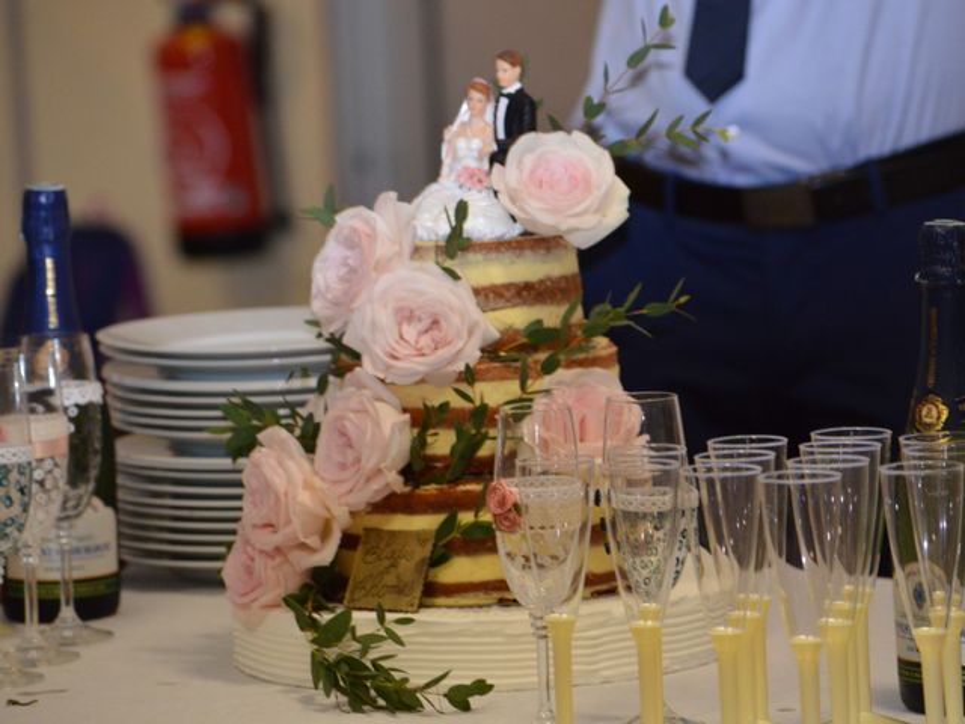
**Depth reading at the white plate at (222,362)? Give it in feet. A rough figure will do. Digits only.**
7

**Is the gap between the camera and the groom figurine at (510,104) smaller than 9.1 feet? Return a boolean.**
True

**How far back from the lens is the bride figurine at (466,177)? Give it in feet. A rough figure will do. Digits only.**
6

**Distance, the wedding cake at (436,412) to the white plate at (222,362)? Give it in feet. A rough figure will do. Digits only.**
1

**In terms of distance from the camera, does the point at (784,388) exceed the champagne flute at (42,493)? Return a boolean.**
True

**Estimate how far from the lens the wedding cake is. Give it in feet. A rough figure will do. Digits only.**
6

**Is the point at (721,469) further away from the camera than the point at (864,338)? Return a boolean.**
False

